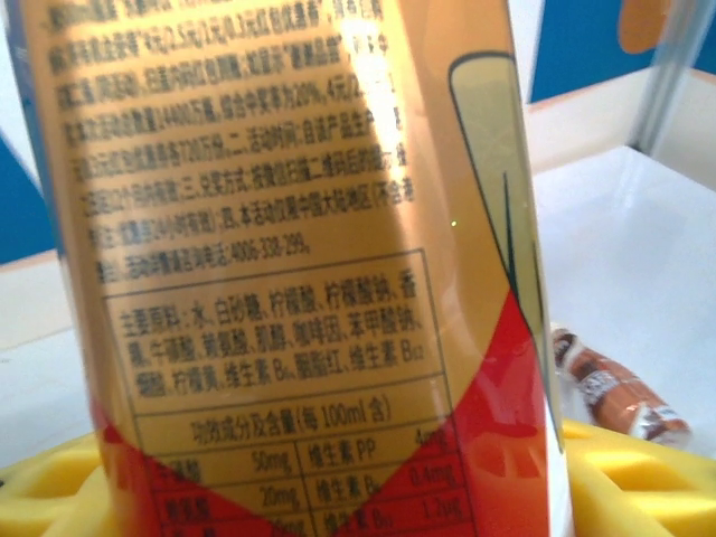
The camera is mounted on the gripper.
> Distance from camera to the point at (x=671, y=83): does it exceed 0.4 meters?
yep
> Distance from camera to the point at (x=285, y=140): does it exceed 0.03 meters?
yep
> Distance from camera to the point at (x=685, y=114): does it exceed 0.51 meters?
yep
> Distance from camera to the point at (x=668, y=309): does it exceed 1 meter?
nope
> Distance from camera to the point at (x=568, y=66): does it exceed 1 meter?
nope
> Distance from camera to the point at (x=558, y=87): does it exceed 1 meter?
nope
